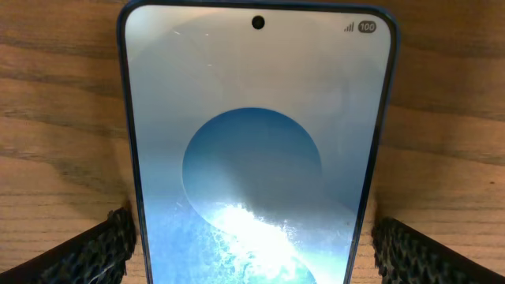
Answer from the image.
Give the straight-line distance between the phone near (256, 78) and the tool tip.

0.057 meters.

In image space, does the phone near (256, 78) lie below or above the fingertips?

Above.

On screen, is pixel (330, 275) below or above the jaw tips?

Below.

